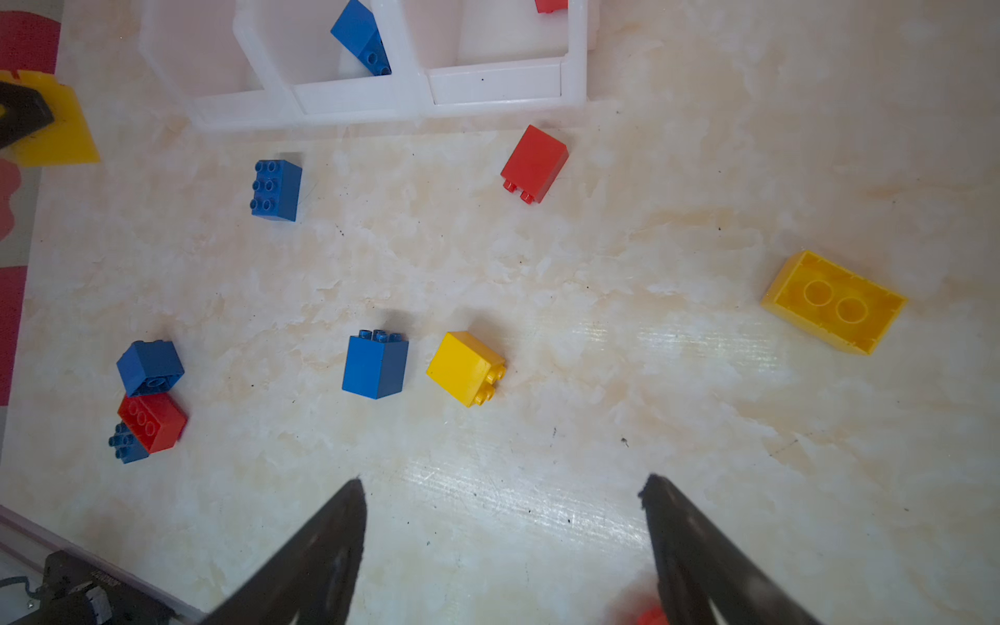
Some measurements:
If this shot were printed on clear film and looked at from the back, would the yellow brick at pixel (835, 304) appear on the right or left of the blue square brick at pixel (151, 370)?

left

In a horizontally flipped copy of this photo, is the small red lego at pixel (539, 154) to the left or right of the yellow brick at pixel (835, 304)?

right

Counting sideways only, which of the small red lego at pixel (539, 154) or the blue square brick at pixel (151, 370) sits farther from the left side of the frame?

the small red lego

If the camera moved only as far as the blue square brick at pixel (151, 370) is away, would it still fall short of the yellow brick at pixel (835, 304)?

no

